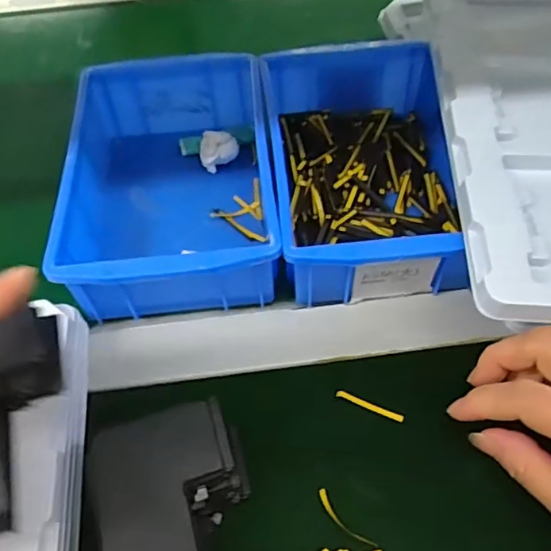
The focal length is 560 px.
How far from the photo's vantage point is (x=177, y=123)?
1.521ft

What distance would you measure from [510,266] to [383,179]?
15.7 cm

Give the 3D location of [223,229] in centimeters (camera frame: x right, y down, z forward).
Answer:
(-3.7, -3.3, 40.0)

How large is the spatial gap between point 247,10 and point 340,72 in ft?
0.65

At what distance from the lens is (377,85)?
17.66 inches

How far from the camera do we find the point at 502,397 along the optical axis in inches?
10.21

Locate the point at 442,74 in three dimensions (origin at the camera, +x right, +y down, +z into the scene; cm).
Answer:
(11.6, -14.0, 38.6)

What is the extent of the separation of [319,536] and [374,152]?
0.917 ft

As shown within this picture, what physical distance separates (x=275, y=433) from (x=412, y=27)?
39.2 cm

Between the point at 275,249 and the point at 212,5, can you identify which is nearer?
the point at 275,249

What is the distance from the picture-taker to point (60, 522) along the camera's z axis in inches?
10.61

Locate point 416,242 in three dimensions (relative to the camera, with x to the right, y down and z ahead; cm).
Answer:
(7.9, -1.9, 31.3)

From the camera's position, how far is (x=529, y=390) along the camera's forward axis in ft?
0.82

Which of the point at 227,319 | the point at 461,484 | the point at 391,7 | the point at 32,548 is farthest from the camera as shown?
the point at 391,7

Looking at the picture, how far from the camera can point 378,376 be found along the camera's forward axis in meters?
0.33

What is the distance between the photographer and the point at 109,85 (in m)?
0.43

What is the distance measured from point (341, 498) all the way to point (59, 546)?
5.50 inches

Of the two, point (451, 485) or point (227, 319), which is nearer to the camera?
point (451, 485)

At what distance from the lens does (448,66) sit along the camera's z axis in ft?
1.27

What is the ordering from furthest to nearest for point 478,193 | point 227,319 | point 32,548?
point 227,319 → point 478,193 → point 32,548

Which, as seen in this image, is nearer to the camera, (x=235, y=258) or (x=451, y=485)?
(x=451, y=485)

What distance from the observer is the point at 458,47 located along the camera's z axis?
398mm

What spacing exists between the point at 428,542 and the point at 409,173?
0.26 metres
